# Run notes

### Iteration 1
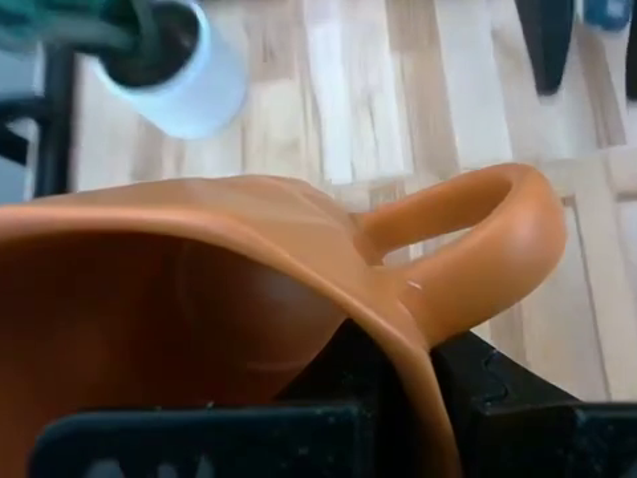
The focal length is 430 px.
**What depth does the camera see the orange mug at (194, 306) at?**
Measured from the camera, the orange mug at (194, 306) is 13.9cm away.

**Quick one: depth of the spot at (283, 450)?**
The z-distance from the camera to the spot at (283, 450) is 3.6cm.

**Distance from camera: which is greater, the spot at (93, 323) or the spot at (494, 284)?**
Out of the spot at (93, 323) and the spot at (494, 284), the one further from the camera is the spot at (93, 323).


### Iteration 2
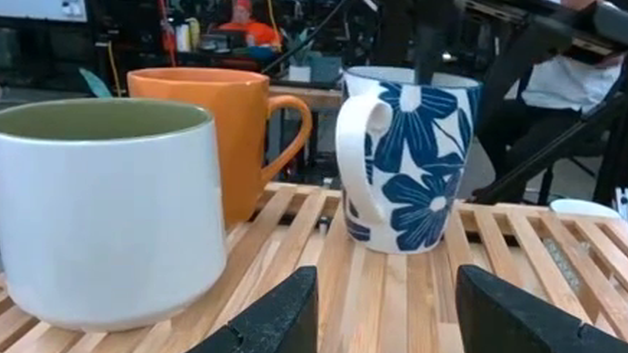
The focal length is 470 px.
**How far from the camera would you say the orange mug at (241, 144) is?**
The depth of the orange mug at (241, 144) is 30.3cm.

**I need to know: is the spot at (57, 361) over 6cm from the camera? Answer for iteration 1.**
yes


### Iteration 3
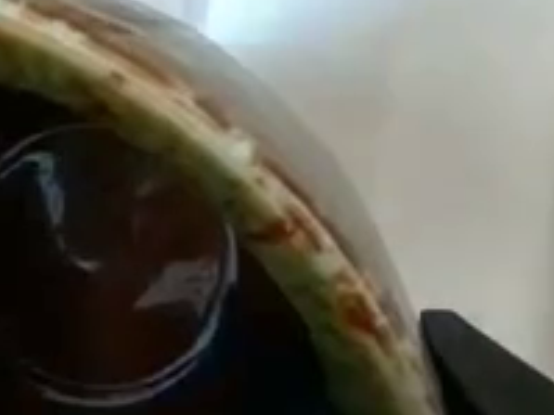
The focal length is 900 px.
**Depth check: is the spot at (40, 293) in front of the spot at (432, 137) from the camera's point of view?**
yes

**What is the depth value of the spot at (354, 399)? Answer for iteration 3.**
The depth of the spot at (354, 399) is 6.7cm.


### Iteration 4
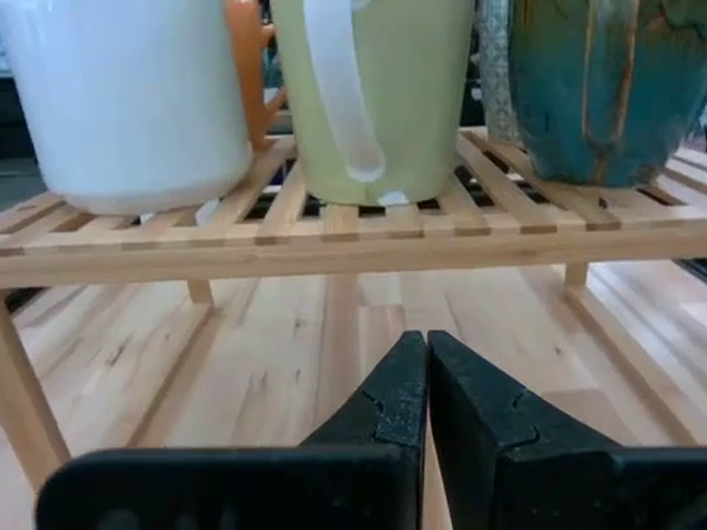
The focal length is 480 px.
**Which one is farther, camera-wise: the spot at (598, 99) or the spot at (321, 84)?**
Of the spot at (598, 99) and the spot at (321, 84), the more distant from the viewpoint is the spot at (598, 99).

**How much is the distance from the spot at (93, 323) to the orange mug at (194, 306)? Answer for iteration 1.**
The distance from the spot at (93, 323) to the orange mug at (194, 306) is 2.9cm.

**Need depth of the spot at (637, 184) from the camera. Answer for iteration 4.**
Along the camera's viewing axis, the spot at (637, 184) is 23.1cm out.

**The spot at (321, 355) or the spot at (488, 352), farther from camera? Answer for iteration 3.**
As for the spot at (321, 355) and the spot at (488, 352), the farther away is the spot at (488, 352).

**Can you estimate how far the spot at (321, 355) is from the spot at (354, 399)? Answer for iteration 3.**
The segment joining the spot at (354, 399) and the spot at (321, 355) has a length of 0.4cm.

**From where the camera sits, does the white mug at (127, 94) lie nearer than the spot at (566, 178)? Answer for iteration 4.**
yes

